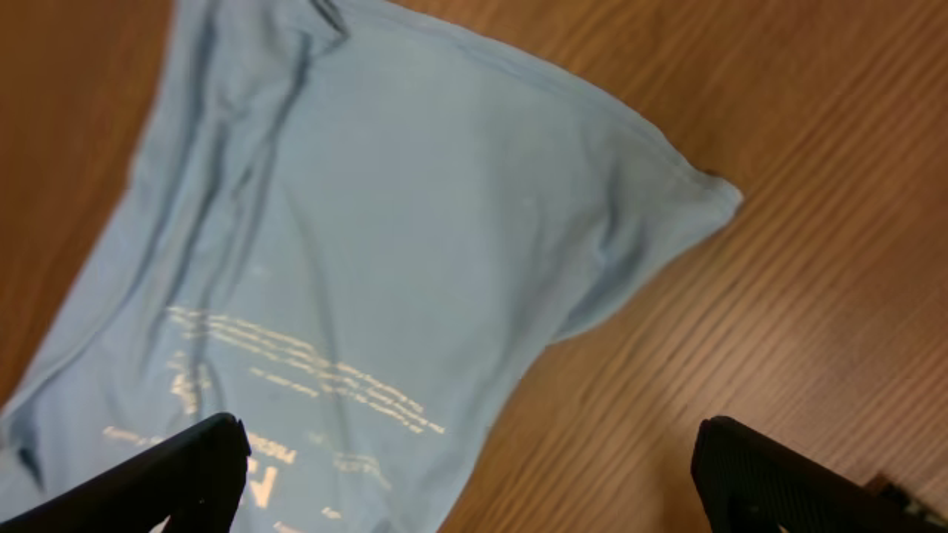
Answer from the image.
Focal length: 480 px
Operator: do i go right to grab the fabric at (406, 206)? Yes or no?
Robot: No.
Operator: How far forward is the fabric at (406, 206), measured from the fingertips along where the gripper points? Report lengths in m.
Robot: ~0.241 m.
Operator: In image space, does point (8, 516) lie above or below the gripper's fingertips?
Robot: Below.
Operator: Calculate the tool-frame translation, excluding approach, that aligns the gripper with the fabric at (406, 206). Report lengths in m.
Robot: Left: 0.044 m, down: 0.029 m.
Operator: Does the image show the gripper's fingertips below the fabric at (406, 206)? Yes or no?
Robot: Yes.
